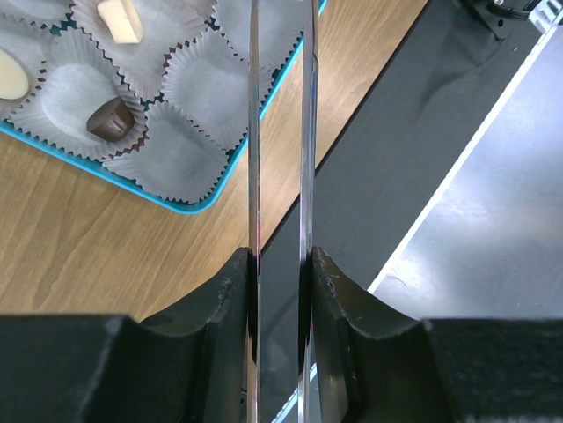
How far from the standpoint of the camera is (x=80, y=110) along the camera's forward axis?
234 mm

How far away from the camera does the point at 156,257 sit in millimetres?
288

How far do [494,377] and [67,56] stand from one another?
271 millimetres

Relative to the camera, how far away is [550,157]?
38.0 centimetres

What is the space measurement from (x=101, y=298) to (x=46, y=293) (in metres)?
0.040

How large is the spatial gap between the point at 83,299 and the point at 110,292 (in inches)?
0.84

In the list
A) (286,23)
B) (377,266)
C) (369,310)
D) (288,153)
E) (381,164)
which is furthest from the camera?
(377,266)

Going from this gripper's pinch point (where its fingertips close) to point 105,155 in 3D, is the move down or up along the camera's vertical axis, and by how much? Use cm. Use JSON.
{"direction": "up", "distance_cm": 5.7}

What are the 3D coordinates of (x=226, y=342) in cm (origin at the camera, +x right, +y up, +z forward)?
(-1.5, -3.2, 8.7)

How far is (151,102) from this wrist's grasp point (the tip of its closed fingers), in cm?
15.4

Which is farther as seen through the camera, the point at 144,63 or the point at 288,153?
the point at 288,153

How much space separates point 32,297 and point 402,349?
315mm

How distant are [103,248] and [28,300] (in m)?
0.071

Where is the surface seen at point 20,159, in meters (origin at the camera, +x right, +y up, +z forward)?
(-0.187, 0.039, 0.241)

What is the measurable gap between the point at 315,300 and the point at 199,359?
0.213 ft

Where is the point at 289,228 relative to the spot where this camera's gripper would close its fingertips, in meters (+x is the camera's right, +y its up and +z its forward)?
(0.007, 0.005, 0.166)

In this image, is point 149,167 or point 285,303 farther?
point 285,303

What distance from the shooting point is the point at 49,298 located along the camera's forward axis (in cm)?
27.3

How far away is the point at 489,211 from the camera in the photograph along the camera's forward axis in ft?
1.232

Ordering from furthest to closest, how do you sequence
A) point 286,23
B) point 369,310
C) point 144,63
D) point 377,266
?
1. point 377,266
2. point 286,23
3. point 144,63
4. point 369,310

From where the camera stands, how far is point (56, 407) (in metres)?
0.029

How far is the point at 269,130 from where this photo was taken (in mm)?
287

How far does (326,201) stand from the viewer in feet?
1.043

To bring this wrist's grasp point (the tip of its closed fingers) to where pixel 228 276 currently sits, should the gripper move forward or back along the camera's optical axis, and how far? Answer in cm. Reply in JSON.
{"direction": "back", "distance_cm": 4.1}

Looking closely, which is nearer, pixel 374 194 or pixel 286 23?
pixel 286 23

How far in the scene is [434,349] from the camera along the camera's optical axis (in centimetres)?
3.6

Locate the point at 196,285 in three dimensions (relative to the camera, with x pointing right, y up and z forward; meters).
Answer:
(-0.078, -0.064, 0.306)
